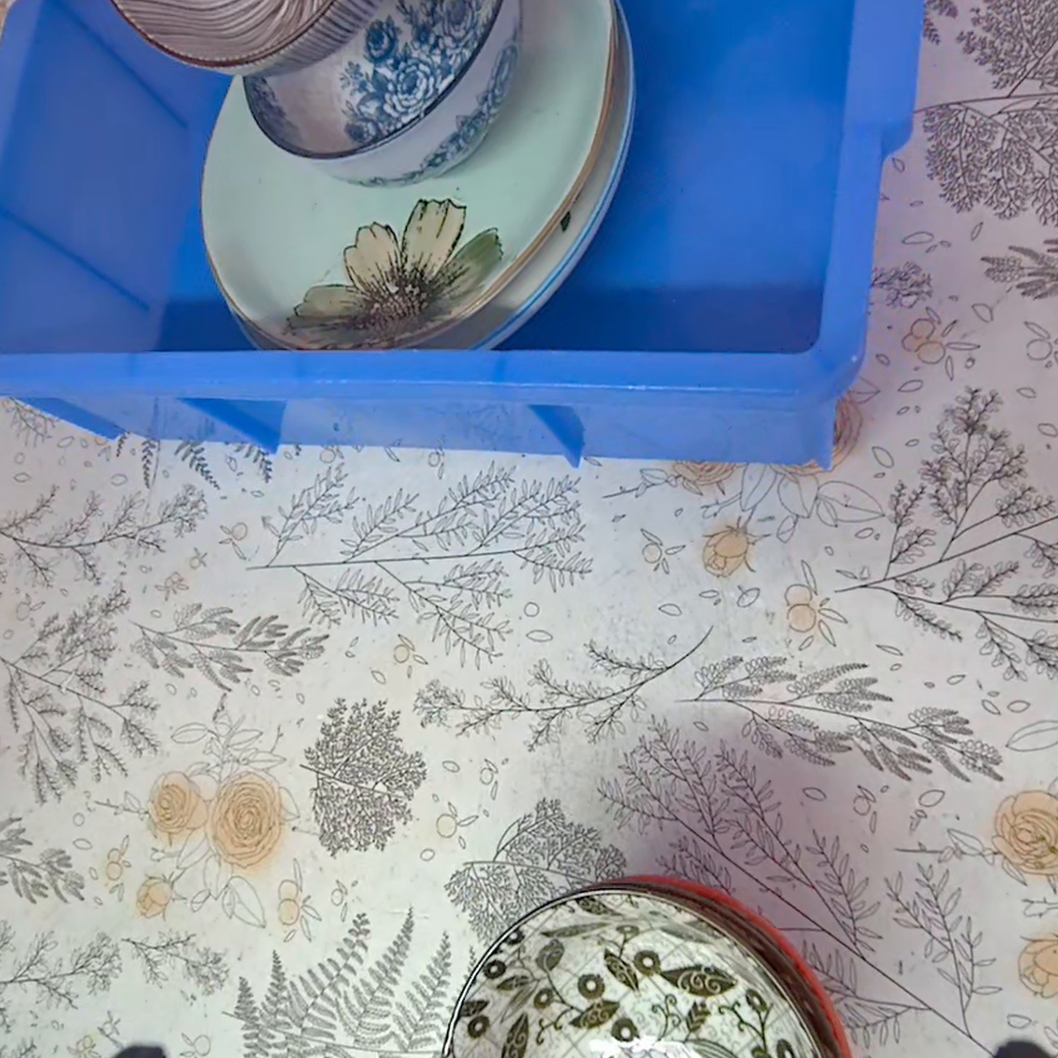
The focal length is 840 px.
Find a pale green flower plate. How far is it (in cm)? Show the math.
Pixel: (346, 266)
Edges: (232, 309), (626, 41)
Span in pixels = √((626 − 232)² + (309 − 41)²) = 477 px
Physical span ≈ 19.1 cm
Distance from the camera = focal length × physical span ÷ span in pixels = 840 × 19.1 ÷ 477 = 33.6 cm
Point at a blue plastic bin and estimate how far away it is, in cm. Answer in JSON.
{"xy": [687, 380], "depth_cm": 24.5}
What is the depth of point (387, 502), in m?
0.384
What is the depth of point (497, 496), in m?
0.368
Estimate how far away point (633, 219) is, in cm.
36.4
